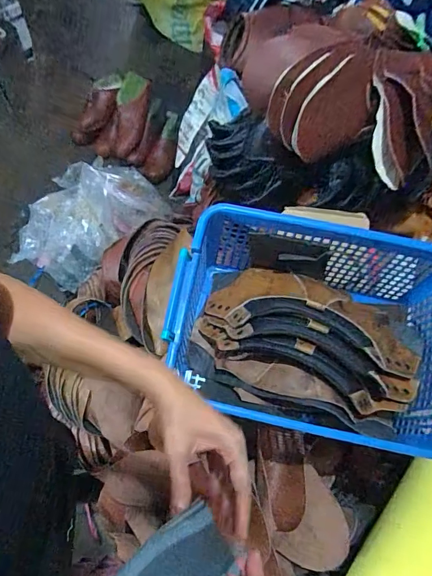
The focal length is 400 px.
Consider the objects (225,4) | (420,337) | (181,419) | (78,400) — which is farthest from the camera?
(225,4)

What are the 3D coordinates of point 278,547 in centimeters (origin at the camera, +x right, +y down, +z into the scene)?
(10.5, 43.7, 61.1)

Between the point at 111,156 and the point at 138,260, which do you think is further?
the point at 111,156

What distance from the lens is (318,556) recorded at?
0.60 meters

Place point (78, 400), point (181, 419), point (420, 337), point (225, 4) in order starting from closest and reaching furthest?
1. point (181, 419)
2. point (420, 337)
3. point (78, 400)
4. point (225, 4)

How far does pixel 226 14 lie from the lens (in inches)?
54.21

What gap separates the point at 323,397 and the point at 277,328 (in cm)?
12.7

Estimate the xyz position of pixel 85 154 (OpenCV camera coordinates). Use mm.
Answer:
(-518, -482, 1653)

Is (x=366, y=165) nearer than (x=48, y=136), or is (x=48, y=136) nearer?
(x=366, y=165)

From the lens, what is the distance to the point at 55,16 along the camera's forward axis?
2.05m

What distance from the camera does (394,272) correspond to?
2.360ft

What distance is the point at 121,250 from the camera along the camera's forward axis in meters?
1.11

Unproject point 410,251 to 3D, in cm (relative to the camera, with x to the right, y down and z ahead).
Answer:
(28.0, -3.9, 66.3)

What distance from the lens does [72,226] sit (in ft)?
4.25

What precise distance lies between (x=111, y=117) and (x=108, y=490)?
4.462 feet

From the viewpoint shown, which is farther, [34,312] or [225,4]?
[225,4]

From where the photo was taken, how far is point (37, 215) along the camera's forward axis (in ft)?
4.36

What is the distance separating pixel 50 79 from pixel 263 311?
1560 mm

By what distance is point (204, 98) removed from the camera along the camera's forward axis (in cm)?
150.1

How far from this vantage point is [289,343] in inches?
24.88

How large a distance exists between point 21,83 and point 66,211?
0.69m

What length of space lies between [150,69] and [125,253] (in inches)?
48.37

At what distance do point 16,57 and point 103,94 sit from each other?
408mm
